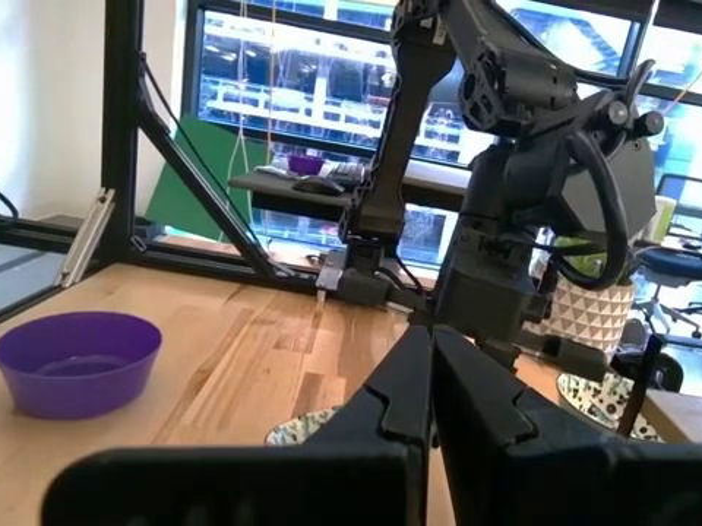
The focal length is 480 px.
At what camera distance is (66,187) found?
310.5 centimetres

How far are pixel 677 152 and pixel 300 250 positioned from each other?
11.412 feet

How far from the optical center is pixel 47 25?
2820mm

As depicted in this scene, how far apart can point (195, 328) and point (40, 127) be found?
3042 millimetres

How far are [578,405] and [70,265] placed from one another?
0.627m

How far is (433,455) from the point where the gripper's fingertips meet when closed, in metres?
0.329

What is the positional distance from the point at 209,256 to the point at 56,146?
2849 millimetres

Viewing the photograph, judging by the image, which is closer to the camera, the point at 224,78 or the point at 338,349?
the point at 338,349

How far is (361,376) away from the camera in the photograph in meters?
0.508

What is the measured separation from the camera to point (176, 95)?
125.94 inches

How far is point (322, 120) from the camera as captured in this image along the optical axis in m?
3.304

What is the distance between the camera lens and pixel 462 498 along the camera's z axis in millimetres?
75

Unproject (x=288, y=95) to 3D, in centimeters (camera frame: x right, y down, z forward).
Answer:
(-41.8, -115.1, 329.2)

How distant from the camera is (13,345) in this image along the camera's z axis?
0.407 metres

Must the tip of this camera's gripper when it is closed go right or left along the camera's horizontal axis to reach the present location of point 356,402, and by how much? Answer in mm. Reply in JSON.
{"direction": "left", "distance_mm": 19}

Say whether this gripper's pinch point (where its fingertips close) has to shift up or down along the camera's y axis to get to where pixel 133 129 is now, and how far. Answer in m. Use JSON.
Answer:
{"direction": "up", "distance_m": 0.199}

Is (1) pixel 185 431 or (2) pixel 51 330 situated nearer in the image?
(1) pixel 185 431

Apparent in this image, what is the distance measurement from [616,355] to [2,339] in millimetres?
670

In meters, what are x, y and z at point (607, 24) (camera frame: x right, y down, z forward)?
(1.799, -1.677, 3.154)

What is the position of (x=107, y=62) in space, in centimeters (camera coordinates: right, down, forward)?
(-31.3, -26.0, 63.5)

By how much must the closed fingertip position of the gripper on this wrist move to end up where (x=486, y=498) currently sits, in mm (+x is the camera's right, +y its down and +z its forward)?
(-1, 14, -44)

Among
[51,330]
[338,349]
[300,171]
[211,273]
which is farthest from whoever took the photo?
[300,171]

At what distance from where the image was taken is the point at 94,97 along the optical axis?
3007 mm

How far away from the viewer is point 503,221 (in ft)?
0.943

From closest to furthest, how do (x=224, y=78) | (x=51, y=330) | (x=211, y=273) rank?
(x=51, y=330) < (x=211, y=273) < (x=224, y=78)

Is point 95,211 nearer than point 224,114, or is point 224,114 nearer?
point 95,211

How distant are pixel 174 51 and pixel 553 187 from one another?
10.995 feet
